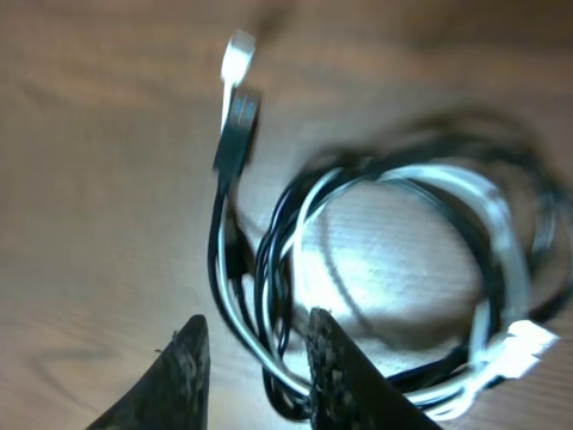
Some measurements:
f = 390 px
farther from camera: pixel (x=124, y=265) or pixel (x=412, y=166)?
pixel (x=124, y=265)
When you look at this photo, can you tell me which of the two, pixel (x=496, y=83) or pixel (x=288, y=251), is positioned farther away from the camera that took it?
pixel (x=288, y=251)
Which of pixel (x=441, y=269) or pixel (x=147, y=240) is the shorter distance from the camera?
pixel (x=441, y=269)
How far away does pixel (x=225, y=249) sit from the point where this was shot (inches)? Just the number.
8.0
